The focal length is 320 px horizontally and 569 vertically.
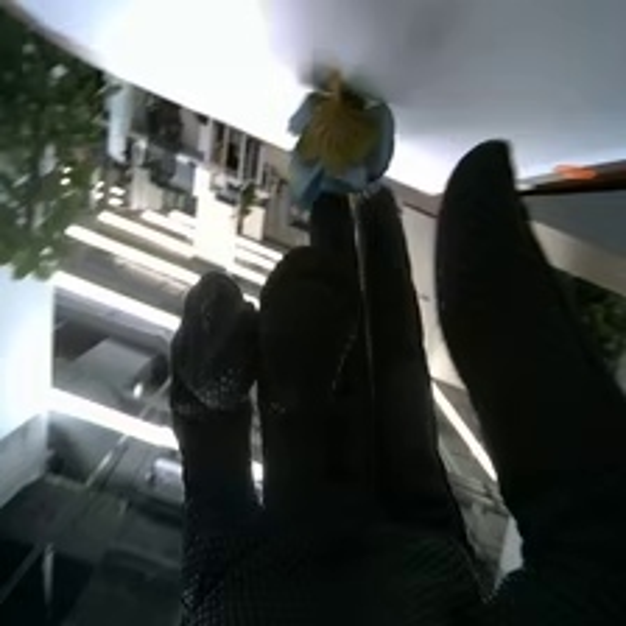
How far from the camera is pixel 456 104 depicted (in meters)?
0.113

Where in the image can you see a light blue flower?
(339, 138)
